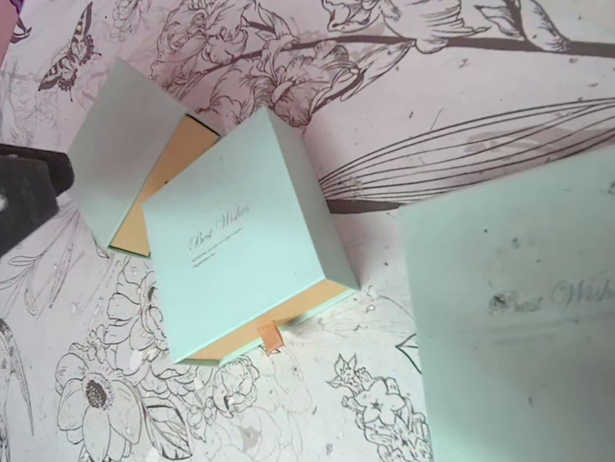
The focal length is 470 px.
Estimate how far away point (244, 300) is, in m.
0.215
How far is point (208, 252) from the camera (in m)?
0.234
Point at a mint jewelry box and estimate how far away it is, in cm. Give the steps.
Position in the image: (249, 259)
Endpoints: (201, 156), (275, 348)
Size in pixels = sqrt((275 - 201)^2 + (348 - 156)^2) = 206 px
Actual size: about 10.1 cm
Distance = focal length * actual size / size in pixels = 470 * 10.1 / 206 = 23.0 cm
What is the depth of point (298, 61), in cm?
27.3
